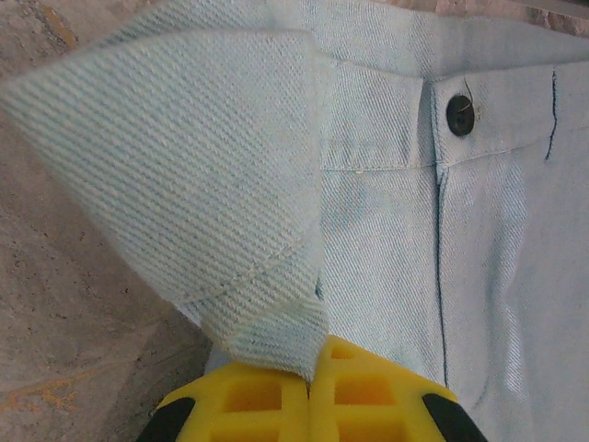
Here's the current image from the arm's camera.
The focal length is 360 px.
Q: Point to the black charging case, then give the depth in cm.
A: Not visible
Q: Pixel (336,287) and pixel (94,389): distance, in cm?
A: About 9.8 cm
Q: Looking at this photo, what's the depth of the trousers at (386,231), in cm?
A: About 17.1 cm
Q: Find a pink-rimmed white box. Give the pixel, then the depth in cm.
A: No pink-rimmed white box in this image
